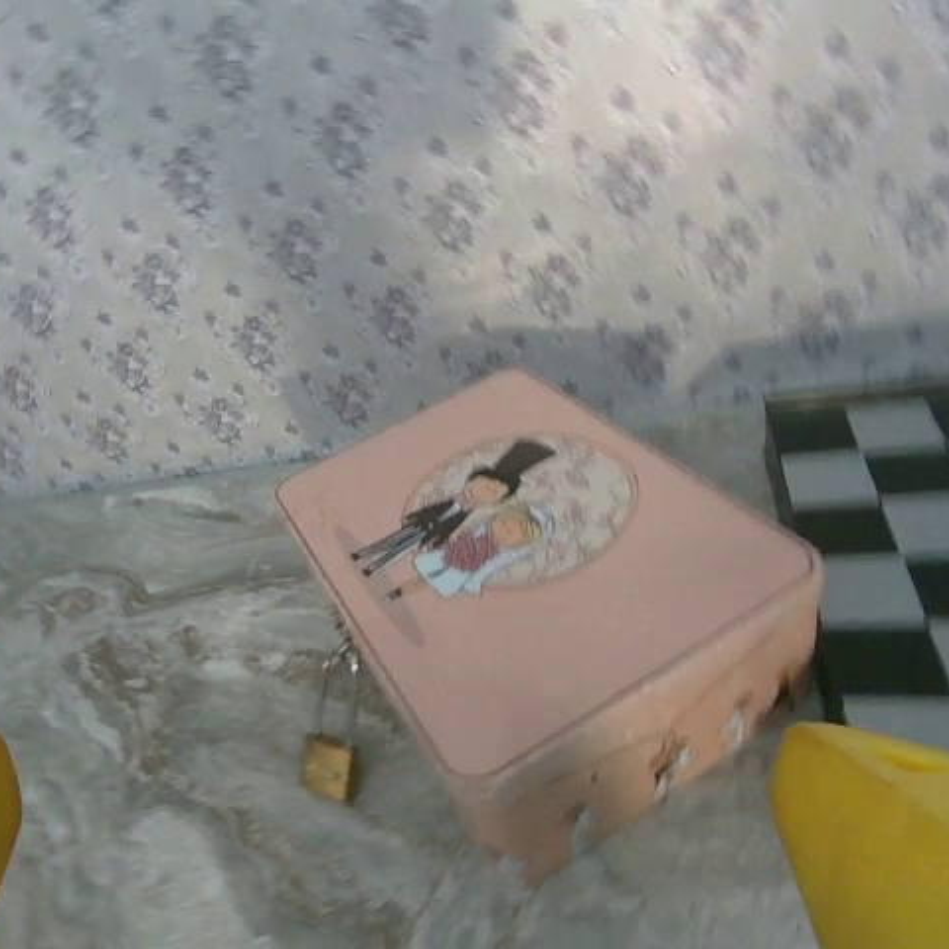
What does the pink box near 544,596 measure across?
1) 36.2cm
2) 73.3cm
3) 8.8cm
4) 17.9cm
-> 4)
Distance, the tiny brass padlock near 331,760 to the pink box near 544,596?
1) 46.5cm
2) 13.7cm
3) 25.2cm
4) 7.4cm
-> 2)
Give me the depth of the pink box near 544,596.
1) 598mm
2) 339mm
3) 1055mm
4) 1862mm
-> 2)
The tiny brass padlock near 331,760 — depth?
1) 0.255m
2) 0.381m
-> 2)
